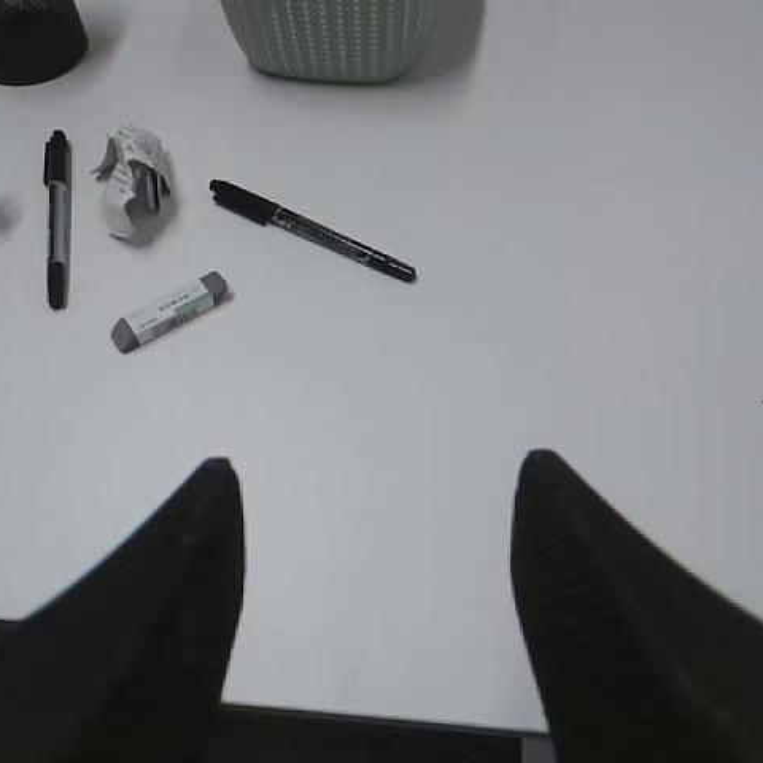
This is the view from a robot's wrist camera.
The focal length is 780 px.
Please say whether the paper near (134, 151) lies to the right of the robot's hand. No.
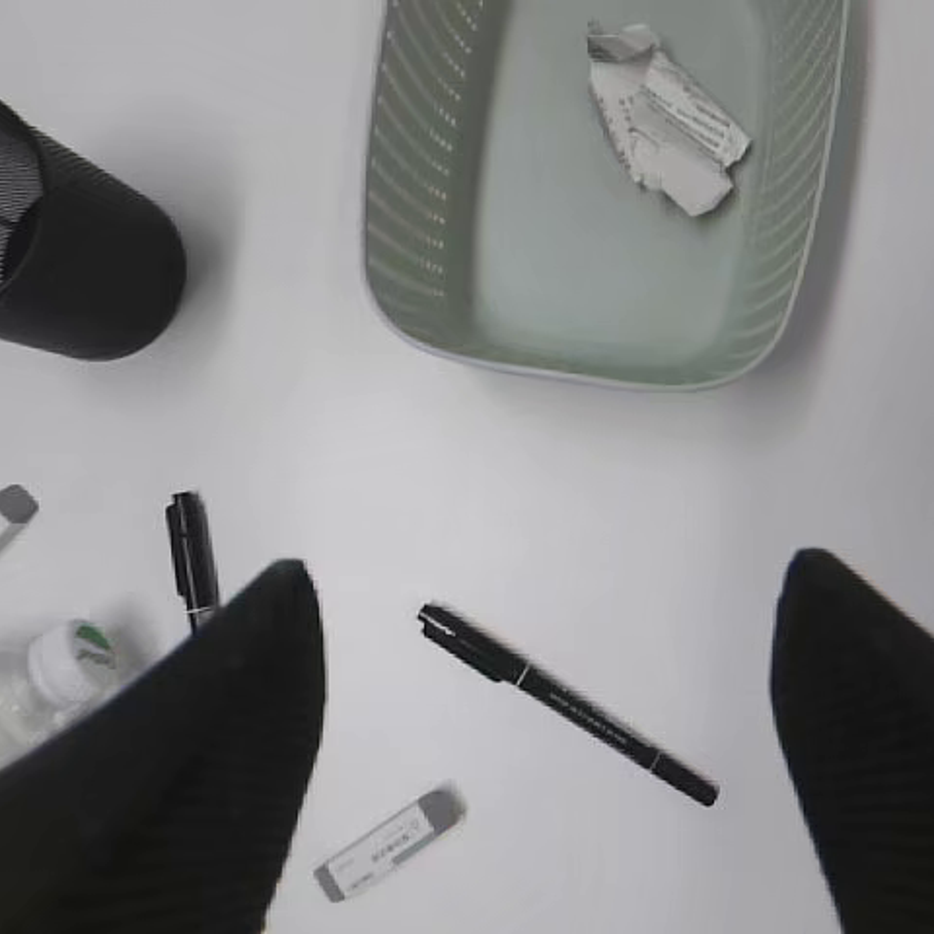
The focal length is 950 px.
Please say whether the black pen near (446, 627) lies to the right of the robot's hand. No.
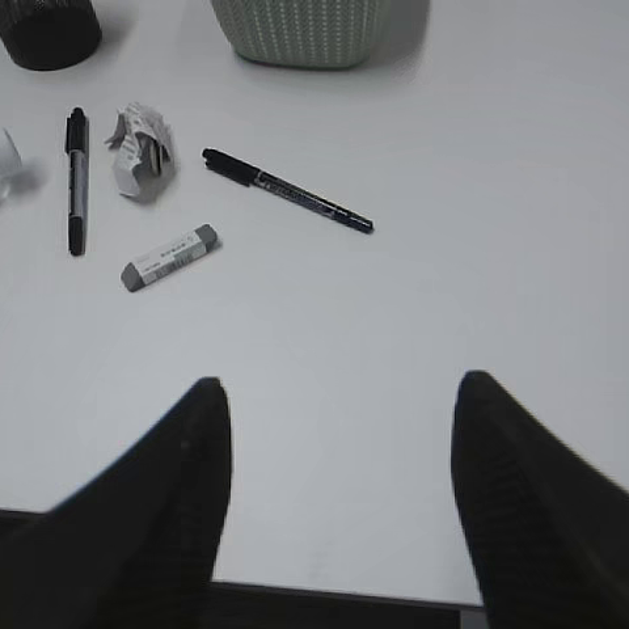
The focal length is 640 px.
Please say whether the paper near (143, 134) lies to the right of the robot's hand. No.
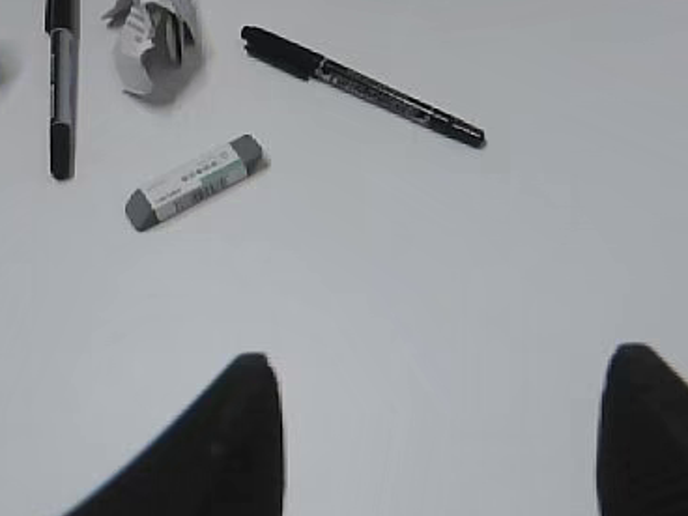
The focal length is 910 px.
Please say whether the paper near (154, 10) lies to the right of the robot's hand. No.
